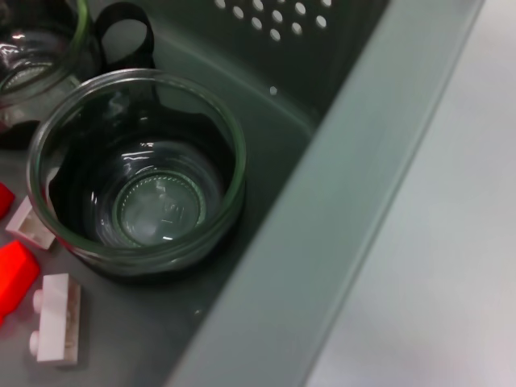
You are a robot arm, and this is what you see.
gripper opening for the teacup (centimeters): 7
